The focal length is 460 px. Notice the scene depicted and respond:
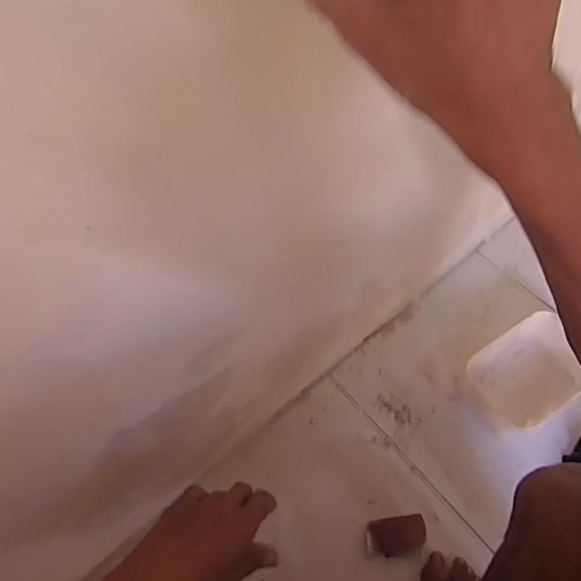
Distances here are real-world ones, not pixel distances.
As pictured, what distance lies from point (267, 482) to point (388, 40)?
27.70 inches

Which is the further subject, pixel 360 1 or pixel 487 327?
pixel 487 327

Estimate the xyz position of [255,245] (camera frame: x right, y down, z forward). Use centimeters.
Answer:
(-3.1, -3.9, 39.6)

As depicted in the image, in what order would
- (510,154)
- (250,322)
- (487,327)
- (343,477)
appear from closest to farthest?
1. (510,154)
2. (250,322)
3. (343,477)
4. (487,327)

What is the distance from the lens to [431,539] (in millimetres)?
695

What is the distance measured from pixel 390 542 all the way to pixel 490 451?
217 millimetres

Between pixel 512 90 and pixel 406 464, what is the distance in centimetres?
68.6

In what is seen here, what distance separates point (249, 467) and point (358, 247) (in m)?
0.44

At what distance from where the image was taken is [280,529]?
2.360 ft

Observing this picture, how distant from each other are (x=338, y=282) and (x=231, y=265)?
20.2cm

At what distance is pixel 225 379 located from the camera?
559 mm

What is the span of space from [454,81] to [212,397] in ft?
1.54

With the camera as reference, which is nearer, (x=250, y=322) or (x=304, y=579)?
(x=250, y=322)

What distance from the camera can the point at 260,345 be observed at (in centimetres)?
55.8

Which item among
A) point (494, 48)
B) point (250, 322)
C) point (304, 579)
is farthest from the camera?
point (304, 579)

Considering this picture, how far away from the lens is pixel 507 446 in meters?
0.73

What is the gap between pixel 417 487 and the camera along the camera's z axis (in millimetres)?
737

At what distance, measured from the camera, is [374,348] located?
861 millimetres

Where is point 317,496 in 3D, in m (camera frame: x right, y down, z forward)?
(0.043, 0.334, 0.738)

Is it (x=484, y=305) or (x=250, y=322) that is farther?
(x=484, y=305)

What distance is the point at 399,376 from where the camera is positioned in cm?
82.2

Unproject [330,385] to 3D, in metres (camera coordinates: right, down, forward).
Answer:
(0.073, 0.171, 0.825)

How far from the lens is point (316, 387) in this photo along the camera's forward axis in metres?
0.83
